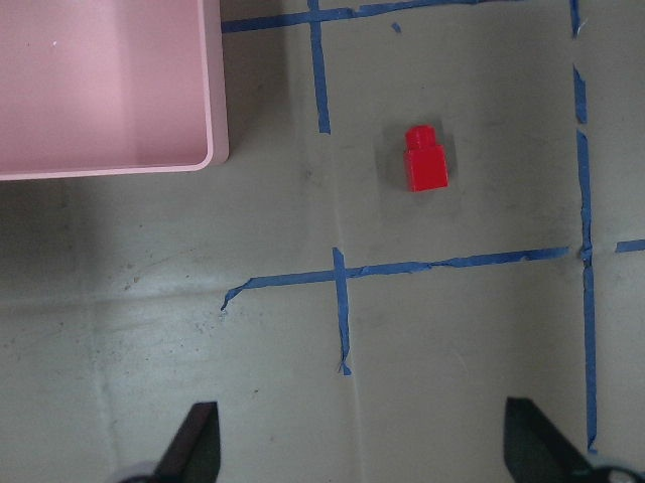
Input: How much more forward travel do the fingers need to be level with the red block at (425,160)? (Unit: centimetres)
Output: 25.9 centimetres
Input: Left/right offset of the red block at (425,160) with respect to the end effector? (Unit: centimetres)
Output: 7.4 centimetres to the right
